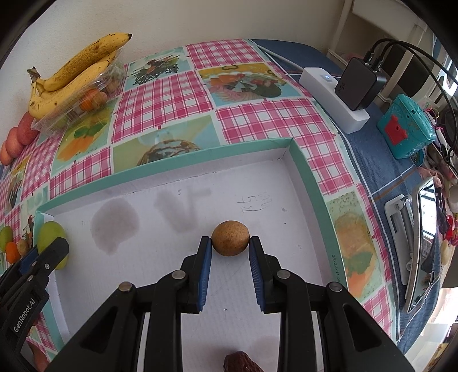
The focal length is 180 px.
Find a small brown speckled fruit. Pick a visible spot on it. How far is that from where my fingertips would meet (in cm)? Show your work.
Where the fingertips would meet: pixel (229, 245), depth ≈ 12.9 cm
Small brown speckled fruit: pixel (231, 235), depth ≈ 11.4 cm
Forward = object depth - fingertip depth = 11.4 - 12.9 = -1.5 cm
Right of the fingertips ≈ 0.1 cm
Down from the fingertips ≈ -1.1 cm
Distance = √(forward² + right² + down²) = √((-1.5)² + 0.1² + (-1.1)²) = 1.9 cm
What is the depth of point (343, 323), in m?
0.041
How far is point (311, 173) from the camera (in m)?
0.122
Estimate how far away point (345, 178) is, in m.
0.157
